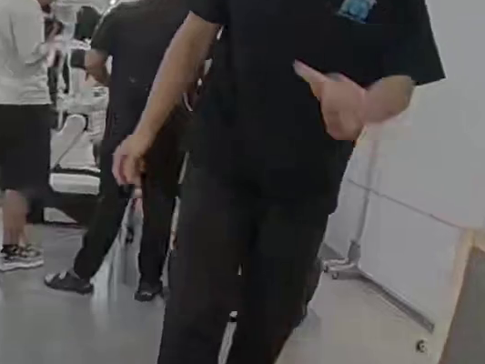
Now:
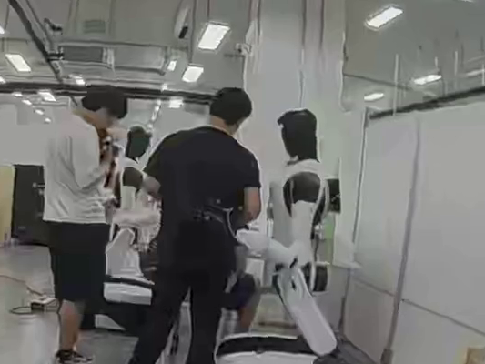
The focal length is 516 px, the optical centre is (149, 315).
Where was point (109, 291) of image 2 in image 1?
[56, 181]
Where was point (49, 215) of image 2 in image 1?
out of view
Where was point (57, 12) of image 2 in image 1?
out of view
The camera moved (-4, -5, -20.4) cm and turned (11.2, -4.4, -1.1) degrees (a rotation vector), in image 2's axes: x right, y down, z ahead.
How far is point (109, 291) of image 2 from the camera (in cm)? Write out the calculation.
In image 1: (56, 181)
Lens distortion: small
Without the rotation = (56, 181) rotated by (-11.2, 4.4, 1.1) degrees = (100, 284)
Disparity in x = 100 - 109 = -9 px, too small to triangulate
Depth ≈ 376.8 cm
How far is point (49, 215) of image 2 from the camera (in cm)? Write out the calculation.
In image 1: out of view, so can't triangulate
Depth ≈ 267.8 cm
